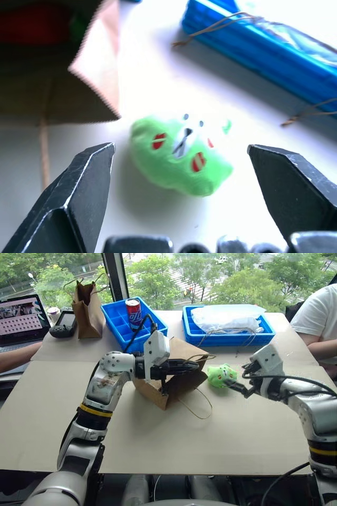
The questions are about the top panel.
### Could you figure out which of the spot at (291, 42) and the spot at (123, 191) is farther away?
the spot at (291, 42)

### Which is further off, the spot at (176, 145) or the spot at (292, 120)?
the spot at (292, 120)

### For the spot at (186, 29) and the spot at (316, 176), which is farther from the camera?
the spot at (186, 29)

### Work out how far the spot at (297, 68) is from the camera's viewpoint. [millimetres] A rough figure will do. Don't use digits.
two hundred sixty millimetres

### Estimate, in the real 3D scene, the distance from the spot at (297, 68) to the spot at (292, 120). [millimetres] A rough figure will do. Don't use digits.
sixty-seven millimetres

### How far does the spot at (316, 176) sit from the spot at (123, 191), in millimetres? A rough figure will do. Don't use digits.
one hundred forty-four millimetres

